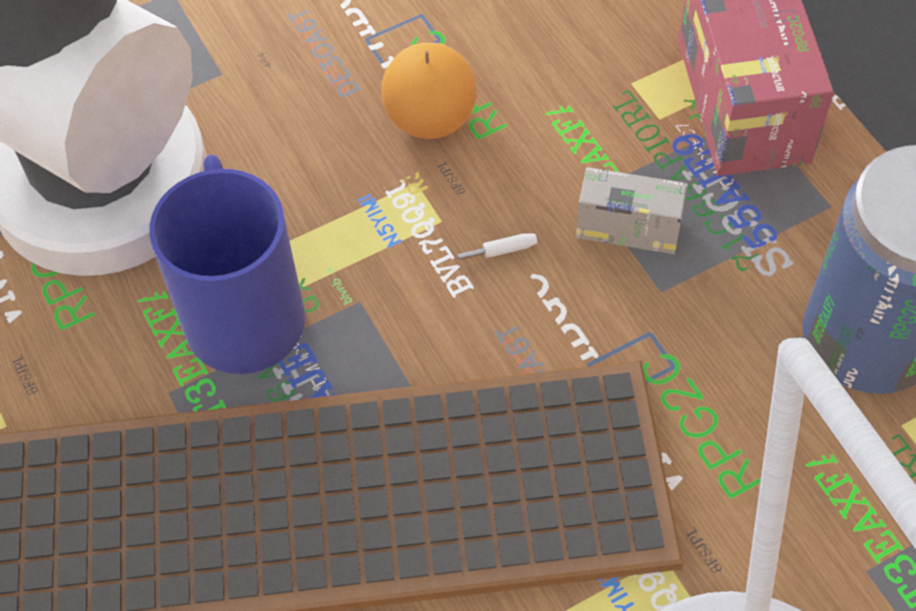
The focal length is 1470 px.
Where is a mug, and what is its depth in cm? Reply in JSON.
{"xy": [223, 242], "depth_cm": 90.6}
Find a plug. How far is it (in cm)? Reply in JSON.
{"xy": [502, 246], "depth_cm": 93.6}
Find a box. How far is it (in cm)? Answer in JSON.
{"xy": [755, 81], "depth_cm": 91.4}
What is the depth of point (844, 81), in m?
1.990
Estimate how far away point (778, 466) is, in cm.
58.6
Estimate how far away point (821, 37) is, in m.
2.030
